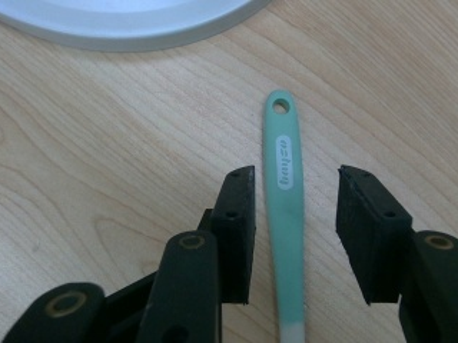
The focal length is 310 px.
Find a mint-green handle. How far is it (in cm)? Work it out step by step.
Position in the image: (284, 167)
Endpoints: (268, 214), (302, 212)
Apparent size = √((302 − 268)² + (214 − 212)²) = 34 px
Real size ≈ 1.5 cm
Distance = focal length × real size / apparent size = 310 × 1.5 / 34 = 13.7 cm
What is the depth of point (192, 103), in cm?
14.7
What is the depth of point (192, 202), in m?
0.14
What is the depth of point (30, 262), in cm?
13.2
